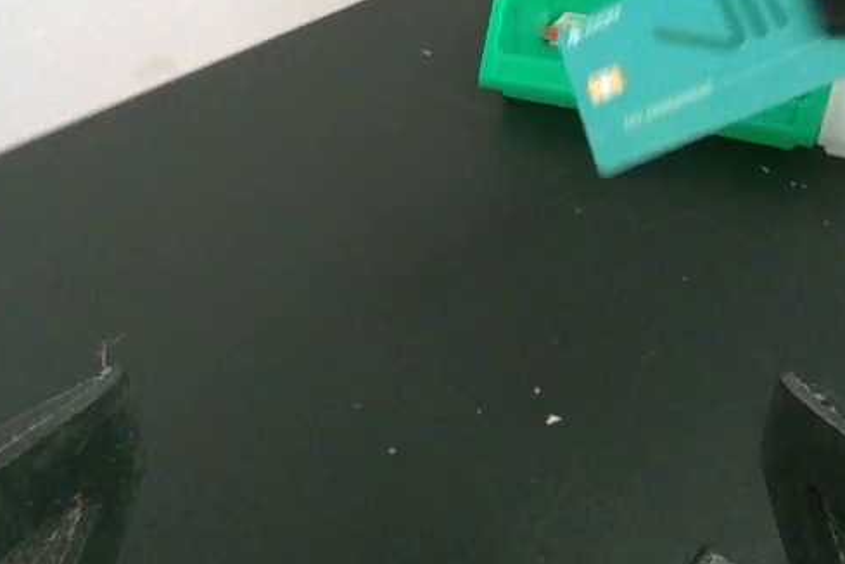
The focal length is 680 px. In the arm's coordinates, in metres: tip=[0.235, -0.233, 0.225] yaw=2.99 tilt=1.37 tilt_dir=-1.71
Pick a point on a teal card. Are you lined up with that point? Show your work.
Teal card: pixel (711, 47)
Where the gripper would land if it went straight down: below the picture
Offset right in the picture ≈ 0.075 m
Offset up in the picture ≈ 0.128 m
Picture right, in the arm's axes = (cos(yaw), sin(yaw)) = (cos(2.99), sin(2.99)) = (-0.989, 0.151)
Picture up, in the arm's axes = (-sin(yaw), cos(yaw)) = (-0.151, -0.989)
Move = offset right · picture right + offset up · picture up = 0.075 · (-0.989, 0.151) + 0.128 · (-0.151, -0.989) = (-0.094, -0.115) m
Goal = tip + move = (0.235, -0.233) + (-0.094, -0.115) = (0.141, -0.348) m
Distance to move = √((-0.094)² + (-0.115)²) = 0.149 m
Lined up (within 0.02 m)? 0.149 ≥ 0.02, so no
